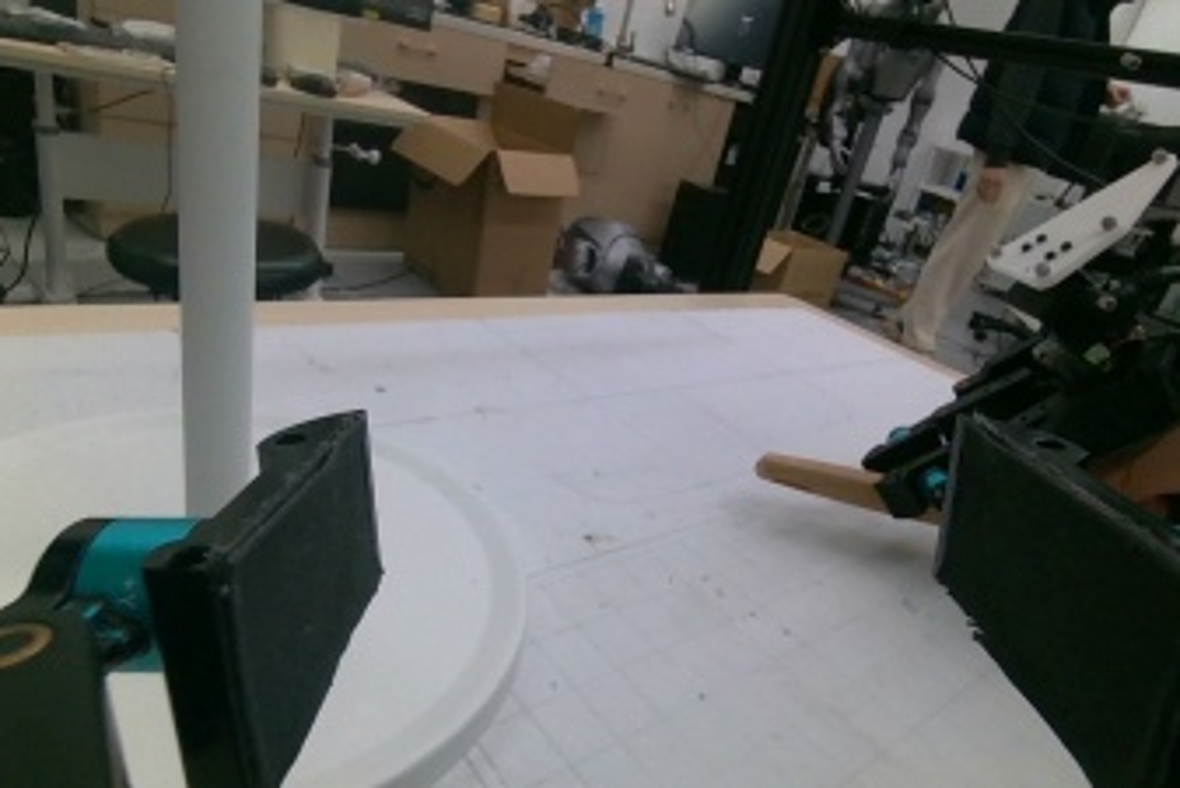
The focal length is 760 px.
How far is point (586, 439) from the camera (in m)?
0.42
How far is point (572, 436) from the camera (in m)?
0.41
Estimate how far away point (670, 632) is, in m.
0.29
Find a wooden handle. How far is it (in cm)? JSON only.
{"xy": [838, 481], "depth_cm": 37.2}
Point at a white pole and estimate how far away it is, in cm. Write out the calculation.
Position in the image: (211, 194)
Edges: (180, 257), (253, 257)
Size in the image = 253 - 180 = 73 px
True size ≈ 1.8 cm
Distance from the camera = focal length * true size / size in the image = 760 * 1.8 / 73 = 18.7 cm
